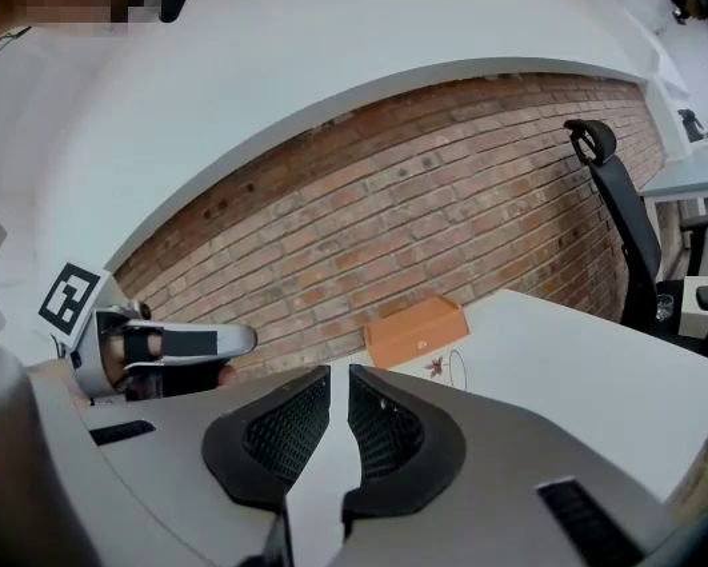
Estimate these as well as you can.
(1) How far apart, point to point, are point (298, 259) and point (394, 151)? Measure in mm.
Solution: 438 millimetres
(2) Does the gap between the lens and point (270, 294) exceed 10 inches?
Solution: yes
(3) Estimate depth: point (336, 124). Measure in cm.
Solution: 52.1 centimetres
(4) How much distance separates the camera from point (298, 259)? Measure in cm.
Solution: 58.9 centimetres
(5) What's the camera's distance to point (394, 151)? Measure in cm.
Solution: 53.1 centimetres
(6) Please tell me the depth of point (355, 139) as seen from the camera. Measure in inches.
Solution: 20.8 inches
